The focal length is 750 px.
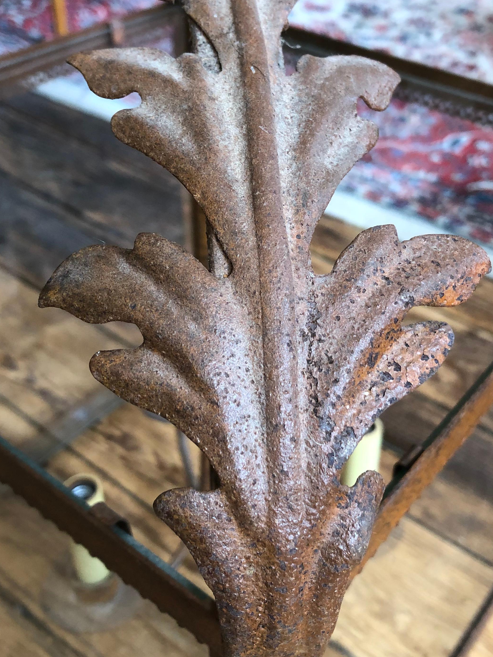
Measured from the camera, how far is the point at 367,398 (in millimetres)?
267

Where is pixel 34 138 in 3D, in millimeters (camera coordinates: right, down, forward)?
(-354, -319, 1236)

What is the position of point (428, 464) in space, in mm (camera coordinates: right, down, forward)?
(84, 63, 349)

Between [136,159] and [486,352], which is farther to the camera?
[136,159]

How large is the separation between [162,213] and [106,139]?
23 centimetres

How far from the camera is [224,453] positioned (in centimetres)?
25

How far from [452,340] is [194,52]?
19 centimetres

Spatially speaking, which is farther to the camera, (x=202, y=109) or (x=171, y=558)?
(x=171, y=558)

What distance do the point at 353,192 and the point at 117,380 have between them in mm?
1064

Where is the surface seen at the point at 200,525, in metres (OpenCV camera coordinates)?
(-0.01, 0.06, 0.25)

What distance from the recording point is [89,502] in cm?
47

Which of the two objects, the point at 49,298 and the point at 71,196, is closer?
the point at 49,298

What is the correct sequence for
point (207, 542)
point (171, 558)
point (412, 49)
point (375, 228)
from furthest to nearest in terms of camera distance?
point (412, 49)
point (171, 558)
point (375, 228)
point (207, 542)

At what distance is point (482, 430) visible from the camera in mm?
676

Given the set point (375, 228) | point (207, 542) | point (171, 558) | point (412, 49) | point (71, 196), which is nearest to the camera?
point (207, 542)

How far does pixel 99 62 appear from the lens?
341mm

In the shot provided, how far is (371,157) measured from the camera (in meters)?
1.41

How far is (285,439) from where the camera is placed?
0.25 m

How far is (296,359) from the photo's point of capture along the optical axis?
0.26 m

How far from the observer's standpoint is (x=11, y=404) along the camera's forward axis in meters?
0.78

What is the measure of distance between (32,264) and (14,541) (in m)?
0.45

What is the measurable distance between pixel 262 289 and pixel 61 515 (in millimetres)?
144

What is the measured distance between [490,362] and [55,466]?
0.51 meters
